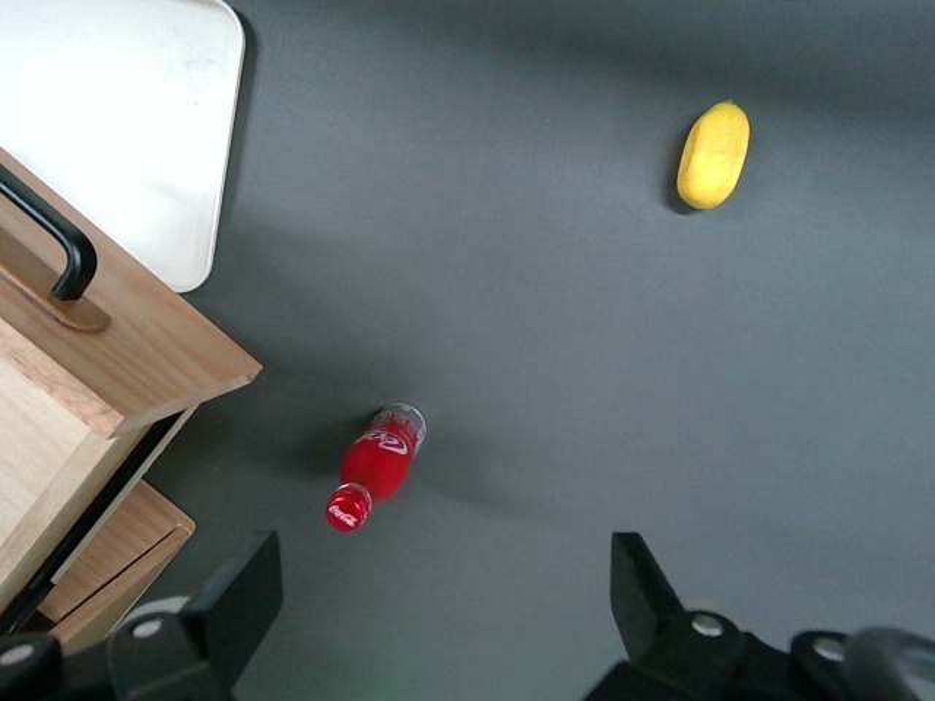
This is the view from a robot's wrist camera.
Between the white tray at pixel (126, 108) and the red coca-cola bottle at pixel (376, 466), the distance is 41.4 centimetres.
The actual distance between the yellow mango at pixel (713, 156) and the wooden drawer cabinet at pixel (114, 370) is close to 45.3 centimetres.
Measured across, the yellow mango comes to 4.9 centimetres.
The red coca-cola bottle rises 19.2 centimetres from the tabletop.
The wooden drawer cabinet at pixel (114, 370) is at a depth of 25.3 centimetres.
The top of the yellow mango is 4.8 centimetres above the tabletop.
